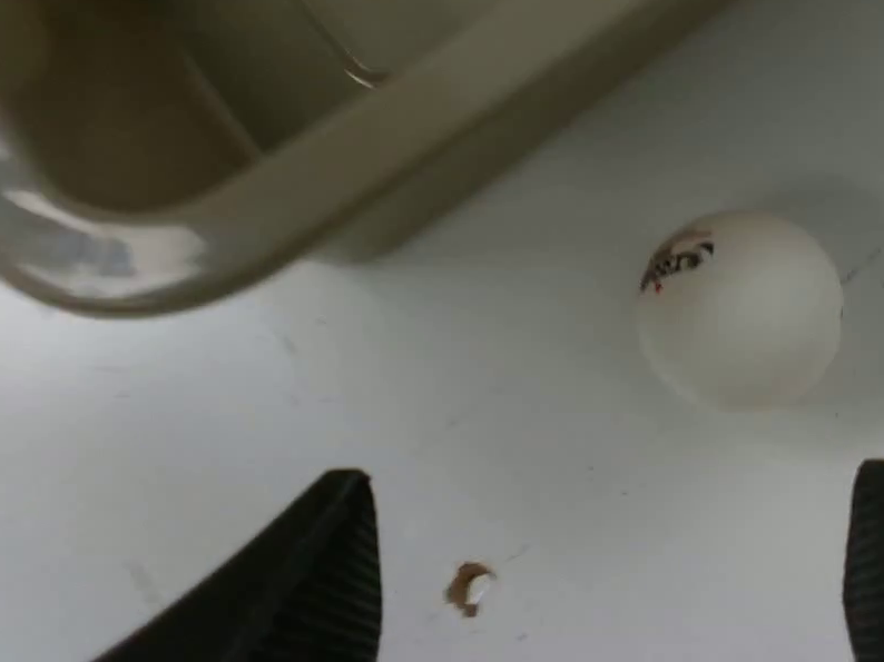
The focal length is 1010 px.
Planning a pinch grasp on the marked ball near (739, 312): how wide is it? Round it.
roughly 4 centimetres
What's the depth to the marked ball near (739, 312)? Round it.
Close to 19 centimetres.
